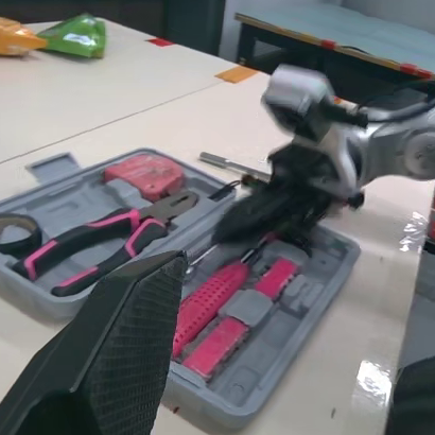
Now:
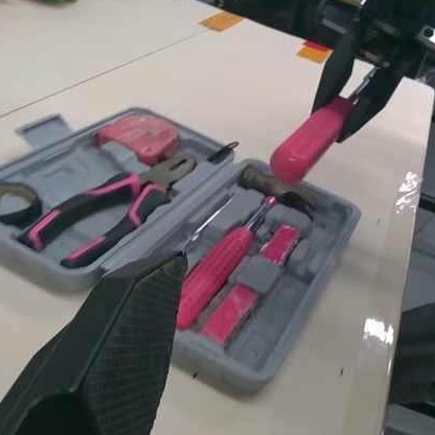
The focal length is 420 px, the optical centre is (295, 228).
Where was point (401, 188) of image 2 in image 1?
[406, 228]
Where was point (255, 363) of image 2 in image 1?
[240, 399]
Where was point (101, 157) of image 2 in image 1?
[106, 193]
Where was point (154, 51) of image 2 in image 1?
[170, 100]
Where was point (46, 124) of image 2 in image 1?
[55, 162]
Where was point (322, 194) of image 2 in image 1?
[321, 231]
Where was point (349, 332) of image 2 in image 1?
[343, 371]
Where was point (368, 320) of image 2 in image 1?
[365, 360]
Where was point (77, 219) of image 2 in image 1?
[75, 250]
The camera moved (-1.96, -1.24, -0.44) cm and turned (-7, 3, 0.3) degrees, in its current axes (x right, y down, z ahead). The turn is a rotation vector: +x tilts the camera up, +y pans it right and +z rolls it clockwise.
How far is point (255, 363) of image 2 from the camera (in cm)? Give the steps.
In image 1: (240, 399)
Lens distortion: small
Without the rotation = (240, 399) rotated by (7, -3, -0.3) degrees = (221, 343)
Shift in x = 221 - 255 = -34 px
Pixels from centre = 221 - 295 = -74 px
Depth = (focal length · move right - pixels from centre · move ahead) / shift = (420 · (-1.96) - (-74) · (-0.44)) / (-34) = (-823.2 - 32.56) / (-34) = -855.76 / (-34) = 25.2 cm
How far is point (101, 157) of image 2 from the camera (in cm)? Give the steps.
In image 1: (106, 193)
Lens distortion: small
Without the rotation = (106, 193) rotated by (7, -3, -0.3) degrees = (75, 140)
Shift in x = 75 - 101 = -26 px
Pixels from centre = 75 - 295 = -220 px
Depth = (focal length · move right - pixels from centre · move ahead) / shift = (420 · (-1.96) - (-220) · (-0.44)) / (-26) = (-823.2 - 96.8) / (-26) = -920 / (-26) = 35.4 cm
